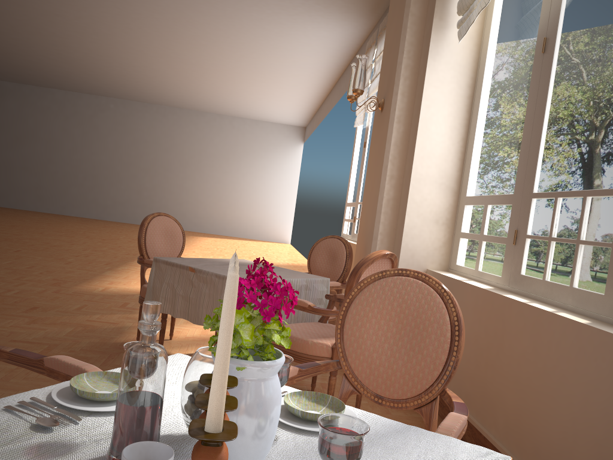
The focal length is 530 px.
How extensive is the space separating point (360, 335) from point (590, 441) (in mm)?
912

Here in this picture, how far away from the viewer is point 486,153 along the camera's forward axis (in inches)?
129

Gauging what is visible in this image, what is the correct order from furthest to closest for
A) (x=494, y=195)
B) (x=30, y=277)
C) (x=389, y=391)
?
(x=30, y=277), (x=494, y=195), (x=389, y=391)

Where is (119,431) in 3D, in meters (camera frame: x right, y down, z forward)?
(-0.25, 0.26, 0.72)

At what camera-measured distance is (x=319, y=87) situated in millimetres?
12166

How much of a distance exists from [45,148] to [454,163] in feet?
54.8

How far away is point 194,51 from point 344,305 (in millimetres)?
10101

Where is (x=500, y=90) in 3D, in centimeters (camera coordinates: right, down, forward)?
(117, -88, 320)

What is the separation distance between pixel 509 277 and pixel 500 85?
1211 millimetres

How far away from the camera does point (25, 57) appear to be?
1322 cm

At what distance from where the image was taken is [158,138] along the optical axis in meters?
17.5

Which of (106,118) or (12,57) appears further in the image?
(106,118)

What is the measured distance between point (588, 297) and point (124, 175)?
17.1m

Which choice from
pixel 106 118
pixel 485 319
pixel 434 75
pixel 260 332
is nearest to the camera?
pixel 260 332

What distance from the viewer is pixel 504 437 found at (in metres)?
2.34

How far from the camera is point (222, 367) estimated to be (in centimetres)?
47

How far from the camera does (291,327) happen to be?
2.91 meters

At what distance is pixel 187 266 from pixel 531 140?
6.48 ft

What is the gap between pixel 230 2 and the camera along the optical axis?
7819mm

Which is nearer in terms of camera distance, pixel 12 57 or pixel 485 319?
pixel 485 319

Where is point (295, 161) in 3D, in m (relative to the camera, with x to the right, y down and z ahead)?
(-0.38, -2.55, 18.04)

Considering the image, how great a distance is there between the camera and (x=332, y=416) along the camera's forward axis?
65 cm

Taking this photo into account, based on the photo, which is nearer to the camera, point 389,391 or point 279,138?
point 389,391
